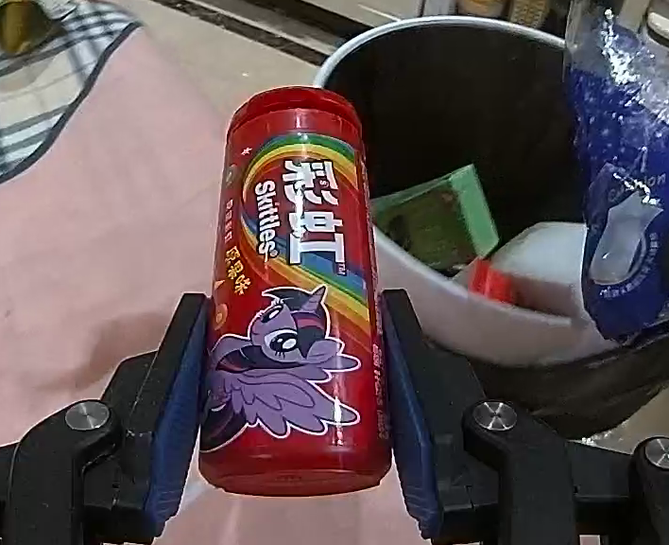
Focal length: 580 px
distance from camera to point (667, 382)? Answer: 212 millimetres
I'd like the distance from the camera to point (604, 140). Answer: 152 millimetres
Does point (613, 228) sit beyond the 60 millimetres mark from the camera? Yes or no? Answer: Yes
Distance from point (302, 236) to point (667, 382)? Answer: 185 millimetres
Could you tell me how far apart point (529, 436) and point (640, 239) really are? Answer: 83 millimetres
point (302, 236) or point (640, 239) nearer to camera Answer: Point (302, 236)
